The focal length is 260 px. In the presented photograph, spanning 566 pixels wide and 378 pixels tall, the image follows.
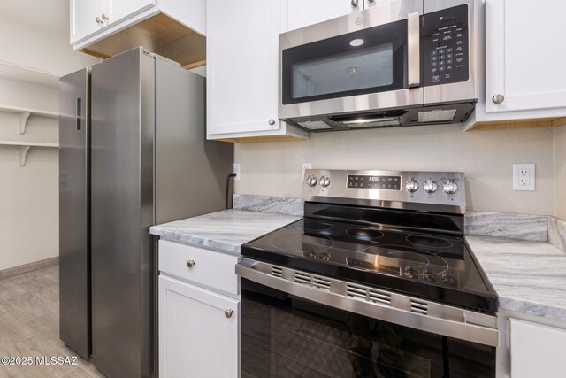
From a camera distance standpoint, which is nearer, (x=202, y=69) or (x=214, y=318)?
(x=214, y=318)

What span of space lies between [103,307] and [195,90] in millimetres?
1373

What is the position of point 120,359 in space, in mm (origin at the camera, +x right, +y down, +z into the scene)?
(-876, 921, 1429)

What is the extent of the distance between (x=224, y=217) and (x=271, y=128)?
63 cm

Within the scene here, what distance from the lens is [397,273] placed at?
77 centimetres

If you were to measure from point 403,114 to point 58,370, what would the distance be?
2443 millimetres

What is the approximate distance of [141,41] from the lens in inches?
72.5

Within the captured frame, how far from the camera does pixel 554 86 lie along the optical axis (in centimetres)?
88

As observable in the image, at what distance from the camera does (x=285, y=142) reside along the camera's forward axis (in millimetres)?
1766

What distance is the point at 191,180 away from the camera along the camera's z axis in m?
1.62

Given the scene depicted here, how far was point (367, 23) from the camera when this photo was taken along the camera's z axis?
3.67 feet

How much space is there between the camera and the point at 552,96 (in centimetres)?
88

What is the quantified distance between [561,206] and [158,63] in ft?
6.38

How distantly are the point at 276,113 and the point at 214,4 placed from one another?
811 millimetres

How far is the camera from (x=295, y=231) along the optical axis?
1.30 metres

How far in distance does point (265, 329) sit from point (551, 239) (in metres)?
1.21

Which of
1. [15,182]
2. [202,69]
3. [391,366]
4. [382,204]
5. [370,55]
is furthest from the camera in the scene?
[15,182]

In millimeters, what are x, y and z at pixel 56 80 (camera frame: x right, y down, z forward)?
(-2583, -1239, 3016)

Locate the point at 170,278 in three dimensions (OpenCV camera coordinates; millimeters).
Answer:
(-565, 447, 1326)

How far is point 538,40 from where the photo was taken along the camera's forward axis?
89cm

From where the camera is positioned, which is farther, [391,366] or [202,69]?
[202,69]

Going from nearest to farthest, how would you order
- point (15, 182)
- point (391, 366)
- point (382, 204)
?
point (391, 366)
point (382, 204)
point (15, 182)

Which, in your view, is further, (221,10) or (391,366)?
(221,10)
